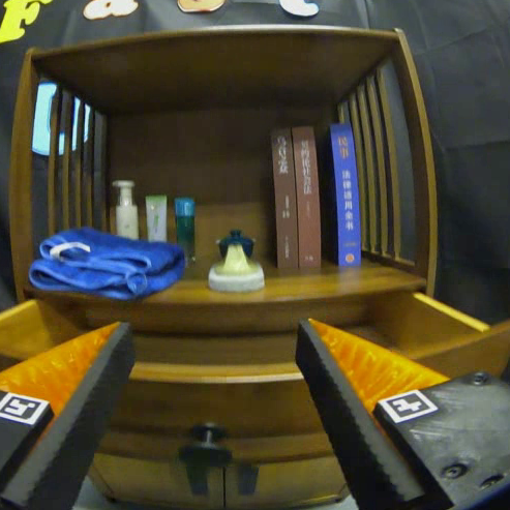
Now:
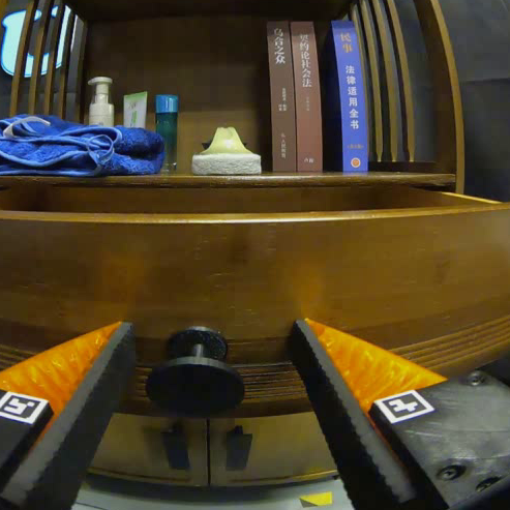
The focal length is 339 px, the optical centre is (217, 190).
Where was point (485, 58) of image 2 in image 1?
[482, 121]
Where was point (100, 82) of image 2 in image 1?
[124, 186]
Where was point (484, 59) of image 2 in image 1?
[481, 122]
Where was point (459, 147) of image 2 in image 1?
[432, 253]
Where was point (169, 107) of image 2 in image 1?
[186, 210]
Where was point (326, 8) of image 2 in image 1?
[327, 97]
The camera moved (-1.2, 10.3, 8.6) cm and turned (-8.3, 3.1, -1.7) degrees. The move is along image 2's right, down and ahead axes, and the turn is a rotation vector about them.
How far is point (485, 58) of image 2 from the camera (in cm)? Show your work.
In image 1: (482, 121)
Lens distortion: too large to triangulate
Depth ≈ 62.0 cm
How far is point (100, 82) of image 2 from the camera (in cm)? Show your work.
In image 1: (124, 186)
Lens distortion: too large to triangulate
Depth ≈ 52.7 cm
